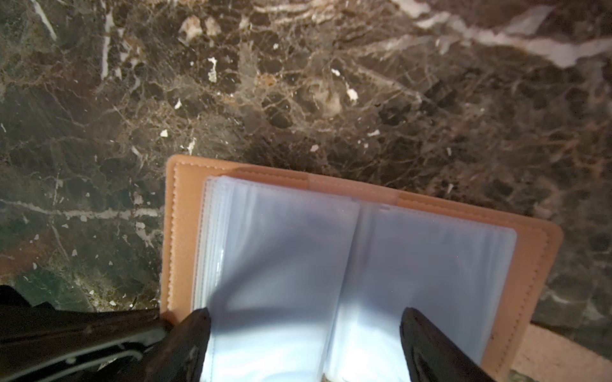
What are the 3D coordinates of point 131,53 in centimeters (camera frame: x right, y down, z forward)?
(-11.0, -8.7, 13.7)

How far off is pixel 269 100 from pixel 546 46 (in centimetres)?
11.3

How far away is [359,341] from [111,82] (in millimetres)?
213

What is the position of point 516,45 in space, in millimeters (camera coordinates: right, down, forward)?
(80, -54, 81)

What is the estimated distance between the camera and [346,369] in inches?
4.14

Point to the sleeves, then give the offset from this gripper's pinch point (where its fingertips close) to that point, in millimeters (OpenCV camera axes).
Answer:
[281, 247], offset (-9, -30, 0)

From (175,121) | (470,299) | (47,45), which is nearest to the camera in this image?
(470,299)

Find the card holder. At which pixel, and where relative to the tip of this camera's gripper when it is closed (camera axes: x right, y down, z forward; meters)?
(533, 264), offset (0.096, -0.025, -0.006)

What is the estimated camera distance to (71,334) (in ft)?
0.282

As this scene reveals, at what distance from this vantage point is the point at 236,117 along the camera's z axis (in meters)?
0.121

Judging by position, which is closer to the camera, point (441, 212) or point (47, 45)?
point (441, 212)

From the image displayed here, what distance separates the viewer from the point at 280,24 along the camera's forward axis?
0.106 meters

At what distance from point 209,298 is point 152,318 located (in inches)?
1.07

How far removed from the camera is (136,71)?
0.138m

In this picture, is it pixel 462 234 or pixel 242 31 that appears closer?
pixel 462 234

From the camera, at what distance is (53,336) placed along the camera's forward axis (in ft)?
0.276

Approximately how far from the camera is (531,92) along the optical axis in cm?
8.1

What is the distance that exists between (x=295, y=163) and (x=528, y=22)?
103mm

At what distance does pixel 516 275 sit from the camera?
0.292 ft
